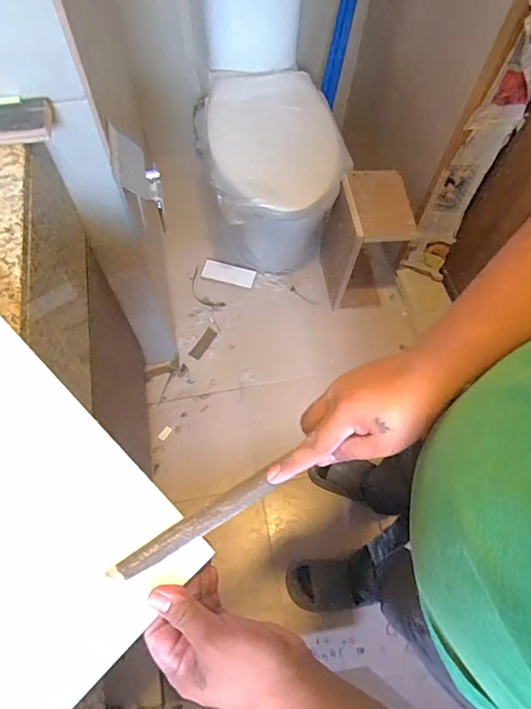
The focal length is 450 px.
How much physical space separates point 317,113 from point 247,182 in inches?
13.61

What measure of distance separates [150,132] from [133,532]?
5.054ft

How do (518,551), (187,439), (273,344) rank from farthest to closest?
(273,344), (187,439), (518,551)

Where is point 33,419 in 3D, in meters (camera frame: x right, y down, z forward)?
(-0.215, 0.060, 0.420)

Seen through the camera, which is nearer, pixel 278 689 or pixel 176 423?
pixel 278 689

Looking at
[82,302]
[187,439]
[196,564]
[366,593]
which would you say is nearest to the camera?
[196,564]

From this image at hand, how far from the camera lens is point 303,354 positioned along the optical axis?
4.921 ft

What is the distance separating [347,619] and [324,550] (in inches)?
6.57

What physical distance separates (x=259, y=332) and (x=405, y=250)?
54.3cm

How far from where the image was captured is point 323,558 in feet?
3.84

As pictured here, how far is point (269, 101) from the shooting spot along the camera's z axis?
1341mm

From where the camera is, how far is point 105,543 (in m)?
0.39

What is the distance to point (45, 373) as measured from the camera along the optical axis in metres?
0.43

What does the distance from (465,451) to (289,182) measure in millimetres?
1114

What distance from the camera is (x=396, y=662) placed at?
1087 millimetres

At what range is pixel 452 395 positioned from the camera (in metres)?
0.36

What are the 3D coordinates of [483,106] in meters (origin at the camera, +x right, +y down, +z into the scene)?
(0.493, -0.559, 1.023)

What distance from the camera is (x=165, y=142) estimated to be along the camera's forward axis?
165.3cm

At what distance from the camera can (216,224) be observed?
1656mm

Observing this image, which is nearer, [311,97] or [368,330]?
[311,97]

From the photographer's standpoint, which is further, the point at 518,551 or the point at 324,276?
the point at 324,276

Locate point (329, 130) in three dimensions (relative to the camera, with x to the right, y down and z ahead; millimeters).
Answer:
(190, -669, 1353)

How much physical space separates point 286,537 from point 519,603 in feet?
3.40
